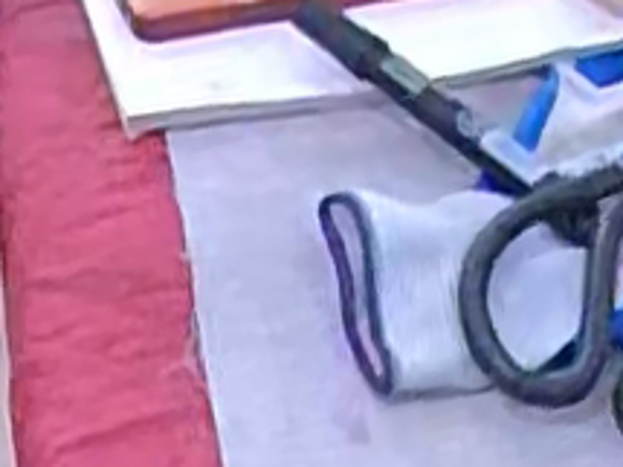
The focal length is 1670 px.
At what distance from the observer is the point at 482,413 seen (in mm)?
461

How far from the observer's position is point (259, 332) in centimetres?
47.9

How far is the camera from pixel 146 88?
1.831 feet

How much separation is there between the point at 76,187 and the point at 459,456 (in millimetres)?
157

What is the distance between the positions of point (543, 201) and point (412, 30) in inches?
4.04

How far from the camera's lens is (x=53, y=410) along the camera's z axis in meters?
0.469

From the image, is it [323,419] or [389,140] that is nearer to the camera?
[323,419]

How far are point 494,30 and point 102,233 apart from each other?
0.523ft

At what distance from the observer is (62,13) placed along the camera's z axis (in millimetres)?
588

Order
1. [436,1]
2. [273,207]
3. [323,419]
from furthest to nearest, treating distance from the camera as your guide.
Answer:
[436,1]
[273,207]
[323,419]

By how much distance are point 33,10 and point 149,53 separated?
2.04 inches

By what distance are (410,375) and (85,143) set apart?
14.5 cm

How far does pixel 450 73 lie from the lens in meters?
0.565

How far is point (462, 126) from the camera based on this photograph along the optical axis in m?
0.521

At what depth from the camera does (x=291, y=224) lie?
1.663ft

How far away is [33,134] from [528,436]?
0.643 ft

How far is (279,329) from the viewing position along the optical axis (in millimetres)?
479

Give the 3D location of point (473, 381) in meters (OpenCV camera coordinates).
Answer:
(0.045, 0.041, 0.466)

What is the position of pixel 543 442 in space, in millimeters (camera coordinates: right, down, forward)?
(63, 56, 454)

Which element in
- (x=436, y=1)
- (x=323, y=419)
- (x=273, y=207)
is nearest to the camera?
(x=323, y=419)

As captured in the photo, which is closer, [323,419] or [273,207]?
[323,419]

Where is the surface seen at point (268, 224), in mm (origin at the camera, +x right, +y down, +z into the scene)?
(-13, -3, 508)

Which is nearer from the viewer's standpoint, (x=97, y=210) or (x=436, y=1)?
(x=97, y=210)
